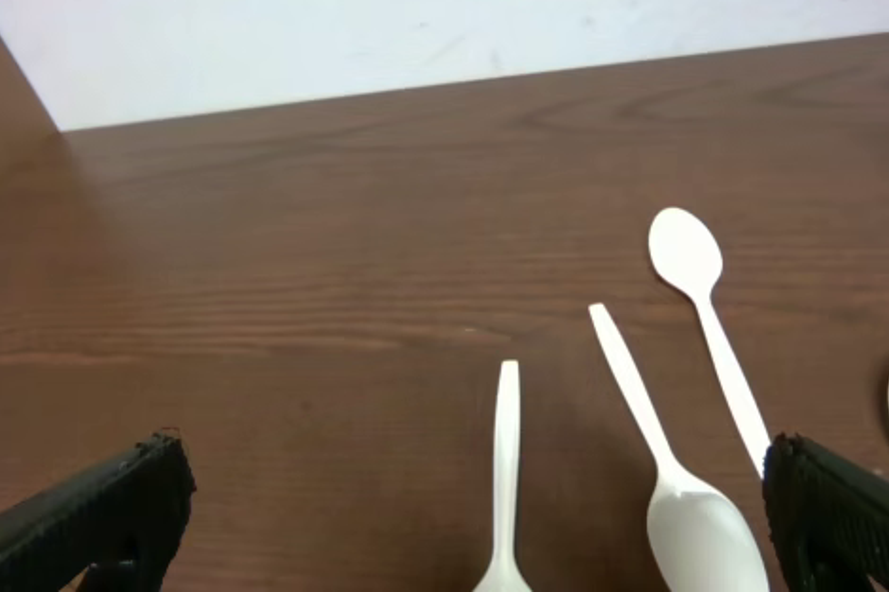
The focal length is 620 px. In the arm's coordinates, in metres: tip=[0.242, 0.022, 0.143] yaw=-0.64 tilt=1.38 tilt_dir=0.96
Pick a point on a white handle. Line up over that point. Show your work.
White handle: pixel (740, 401)
Going straight down, the gripper lands: below the image
Error right in the image ≈ 0.102 m
Error up in the image ≈ 0.123 m
Image right, in the arm's axes = (cos(yaw), sin(yaw)) = (cos(-0.64), sin(-0.64)) = (0.802, -0.597)
Image up, in the arm's axes = (-sin(yaw), cos(yaw)) = (0.597, 0.802)
Move = error right · image right + error up · image up = 0.102 · (0.802, -0.597) + 0.123 · (0.597, 0.802) = (0.155, 0.038) m
Goal = tip + move = (0.242, 0.022) + (0.155, 0.038) = (0.397, 0.060) m
Distance to move = √(0.155² + 0.038²) = 0.160 m
Lined up before moving (within 0.02 m)? 0.160 ≥ 0.02, so no
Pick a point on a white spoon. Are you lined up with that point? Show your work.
White spoon: pixel (685, 254)
Going straight down, the gripper lands: below the image
Error right in the image ≈ 0.103 m
Error up in the image ≈ 0.221 m
Image right, in the arm's axes = (cos(yaw), sin(yaw)) = (cos(-0.64), sin(-0.64)) = (0.802, -0.597)
Image up, in the arm's axes = (-sin(yaw), cos(yaw)) = (0.597, 0.802)
Move = error right · image right + error up · image up = 0.103 · (0.802, -0.597) + 0.221 · (0.597, 0.802) = (0.215, 0.116) m
Goal = tip + move = (0.242, 0.022) + (0.215, 0.116) = (0.457, 0.138) m
Distance to move = √(0.215² + 0.116²) = 0.244 m
Lined up (within 0.02 m)? 0.244 ≥ 0.02, so no
